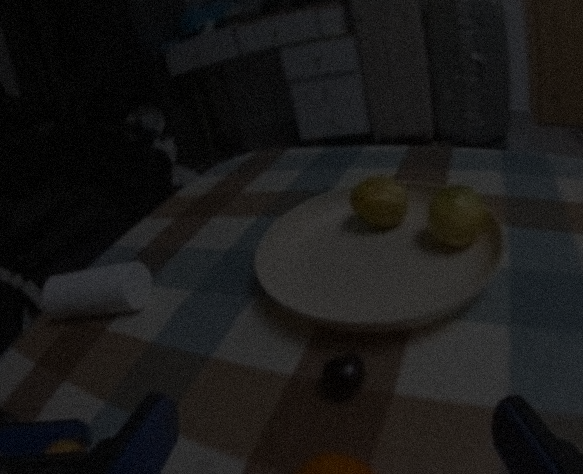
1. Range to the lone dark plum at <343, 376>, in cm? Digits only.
21.0
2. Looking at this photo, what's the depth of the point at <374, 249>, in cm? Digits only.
33.3
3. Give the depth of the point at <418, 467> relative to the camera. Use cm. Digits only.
16.4
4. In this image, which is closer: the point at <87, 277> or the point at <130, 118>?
point at <87, 277>
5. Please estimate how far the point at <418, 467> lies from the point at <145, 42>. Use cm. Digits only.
229.6
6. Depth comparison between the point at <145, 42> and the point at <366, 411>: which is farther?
point at <145, 42>
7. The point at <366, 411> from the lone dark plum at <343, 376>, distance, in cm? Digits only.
2.5
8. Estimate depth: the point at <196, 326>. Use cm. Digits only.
30.8
